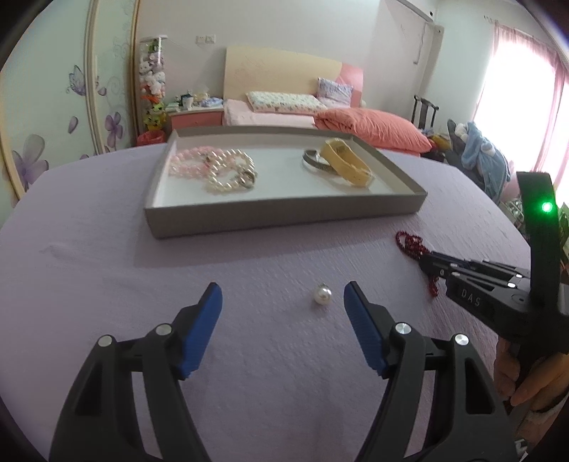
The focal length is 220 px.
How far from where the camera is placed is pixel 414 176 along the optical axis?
373 mm

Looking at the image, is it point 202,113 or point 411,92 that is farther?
point 411,92

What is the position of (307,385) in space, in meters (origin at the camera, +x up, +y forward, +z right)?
(-0.093, 0.108, 0.015)

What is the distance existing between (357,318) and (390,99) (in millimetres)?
3081

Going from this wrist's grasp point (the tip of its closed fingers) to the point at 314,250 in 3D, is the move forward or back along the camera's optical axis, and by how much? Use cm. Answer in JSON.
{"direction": "forward", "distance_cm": 6.0}

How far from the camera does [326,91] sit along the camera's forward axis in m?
1.818

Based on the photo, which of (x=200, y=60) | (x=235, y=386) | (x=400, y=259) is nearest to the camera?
(x=235, y=386)

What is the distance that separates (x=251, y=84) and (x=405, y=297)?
2125 millimetres

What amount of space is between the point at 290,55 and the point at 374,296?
222.8 cm

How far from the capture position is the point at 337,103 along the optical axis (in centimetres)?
185.0

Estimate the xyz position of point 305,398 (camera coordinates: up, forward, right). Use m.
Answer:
(-0.099, 0.101, 0.013)

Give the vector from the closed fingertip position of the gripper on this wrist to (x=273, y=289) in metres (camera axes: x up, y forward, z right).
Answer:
(-0.008, 0.026, -0.007)

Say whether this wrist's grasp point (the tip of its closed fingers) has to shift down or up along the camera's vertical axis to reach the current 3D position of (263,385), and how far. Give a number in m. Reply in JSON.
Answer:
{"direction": "down", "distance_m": 0.056}

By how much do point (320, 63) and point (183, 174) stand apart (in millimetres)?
2228

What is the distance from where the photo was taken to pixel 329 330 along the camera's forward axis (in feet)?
0.452

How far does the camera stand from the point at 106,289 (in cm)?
12.6

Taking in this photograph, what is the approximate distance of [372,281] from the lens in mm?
173

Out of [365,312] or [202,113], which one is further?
[202,113]

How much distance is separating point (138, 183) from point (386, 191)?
0.342 meters

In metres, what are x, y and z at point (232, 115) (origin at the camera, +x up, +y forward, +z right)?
(0.857, 1.414, -0.380)

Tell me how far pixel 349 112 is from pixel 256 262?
1306mm

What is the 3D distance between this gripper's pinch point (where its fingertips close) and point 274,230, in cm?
8.0

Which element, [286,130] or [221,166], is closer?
[221,166]

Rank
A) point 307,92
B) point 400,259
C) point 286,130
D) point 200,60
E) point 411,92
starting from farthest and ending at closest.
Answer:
point 411,92 > point 307,92 > point 200,60 > point 286,130 > point 400,259

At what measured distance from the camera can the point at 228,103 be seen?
1655 mm

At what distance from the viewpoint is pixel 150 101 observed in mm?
1385

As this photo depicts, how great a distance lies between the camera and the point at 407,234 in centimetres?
22.7
